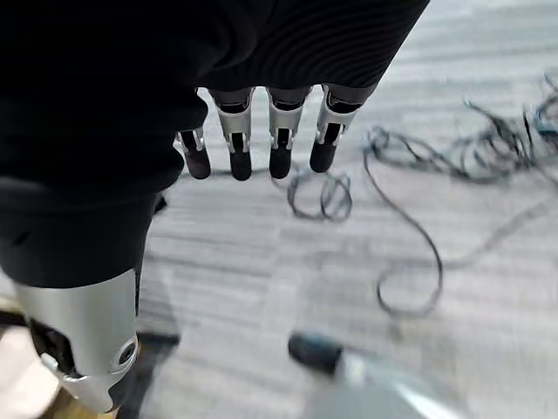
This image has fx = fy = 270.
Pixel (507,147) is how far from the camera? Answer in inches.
~25.9 in
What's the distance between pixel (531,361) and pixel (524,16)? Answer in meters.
~1.009 m
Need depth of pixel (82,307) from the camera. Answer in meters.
~0.064 m
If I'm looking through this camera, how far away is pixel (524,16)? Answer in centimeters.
~83.5 cm
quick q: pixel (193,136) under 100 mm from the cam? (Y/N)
N
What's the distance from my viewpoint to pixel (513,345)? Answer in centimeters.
~49.7 cm
